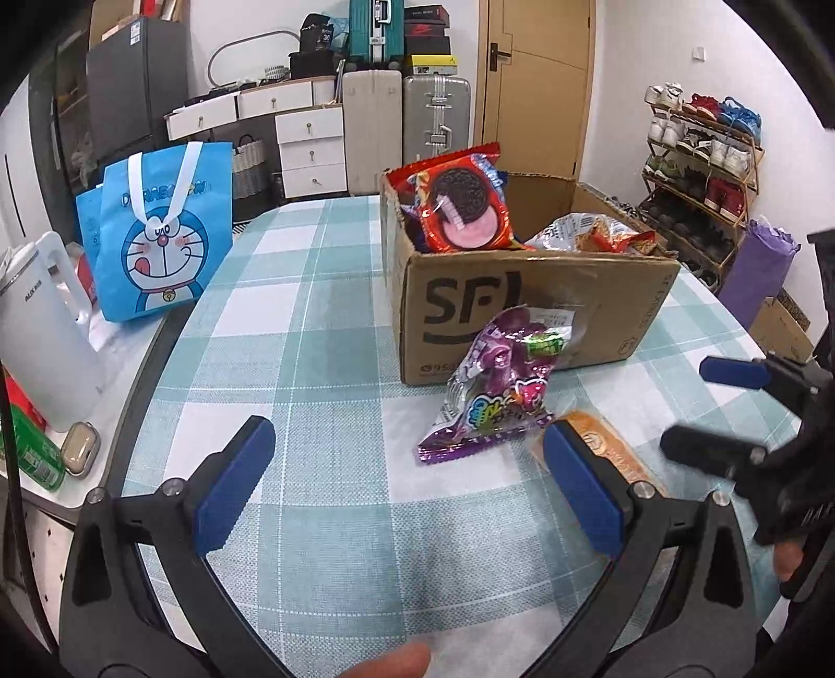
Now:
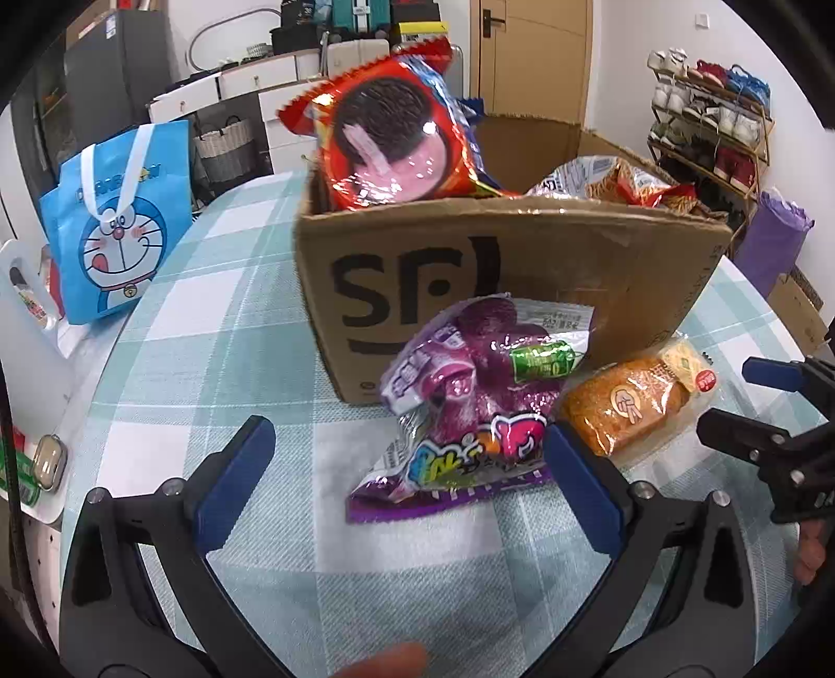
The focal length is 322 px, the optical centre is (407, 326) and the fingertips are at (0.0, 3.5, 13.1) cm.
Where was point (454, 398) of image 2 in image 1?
[499, 367]
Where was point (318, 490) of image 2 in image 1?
[388, 443]
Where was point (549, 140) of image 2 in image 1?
[550, 192]
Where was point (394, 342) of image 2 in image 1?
[452, 335]
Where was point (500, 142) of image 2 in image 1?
[514, 195]
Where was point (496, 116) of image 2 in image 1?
[512, 175]
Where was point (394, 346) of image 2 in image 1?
[452, 338]
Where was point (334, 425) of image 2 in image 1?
[396, 399]
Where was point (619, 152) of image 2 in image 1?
[603, 205]
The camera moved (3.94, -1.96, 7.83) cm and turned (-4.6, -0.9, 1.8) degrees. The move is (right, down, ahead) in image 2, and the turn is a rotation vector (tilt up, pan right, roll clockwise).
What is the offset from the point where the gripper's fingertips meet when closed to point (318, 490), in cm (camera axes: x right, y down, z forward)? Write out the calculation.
Same point in image 1: (388, 443)
Lens distortion: too large to triangulate
Estimated depth ≈ 15.1 cm
Right of the camera ≈ -4.8 cm
Down from the camera ≈ 8.7 cm
From the fingertips = (right, down, depth) - fingertips = (-4.8, 8.7, 15.1) - (0.0, 3.5, 13.1) = (-4.8, 5.2, 2.0) cm
Between the fingers? no
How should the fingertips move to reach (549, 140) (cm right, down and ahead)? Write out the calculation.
Same point in image 1: (550, 192)
Lens distortion: too large to triangulate
Estimated depth ≈ 23.9 cm
Right of the camera ≈ 13.0 cm
Down from the camera ≈ -17.2 cm
From the fingertips = (right, down, depth) - fingertips = (13.0, -17.2, 23.9) - (0.0, 3.5, 13.1) = (13.0, -20.7, 10.8) cm
Between the fingers? no
